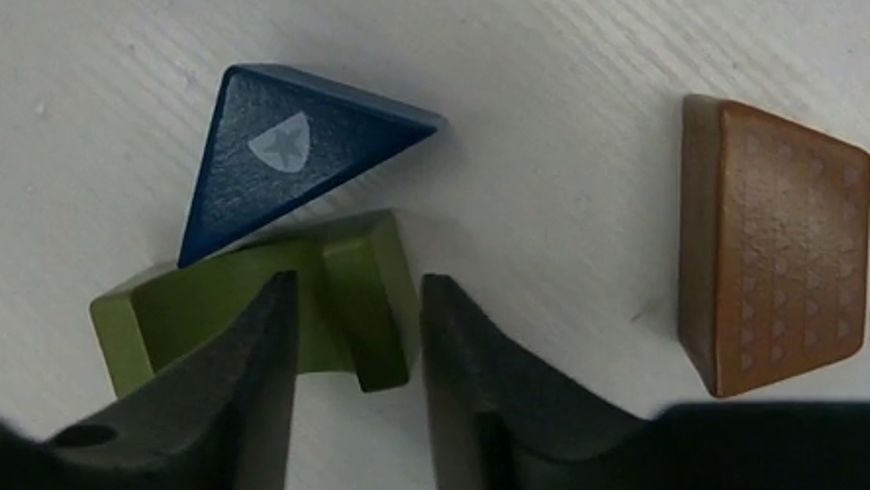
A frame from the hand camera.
1. Estimate the brown block at column 776, row 193's real width, not how big it looks in the image.
3.2 centimetres.
2. How far does the brown block at column 776, row 193 extend at its longest?
4.4 centimetres.
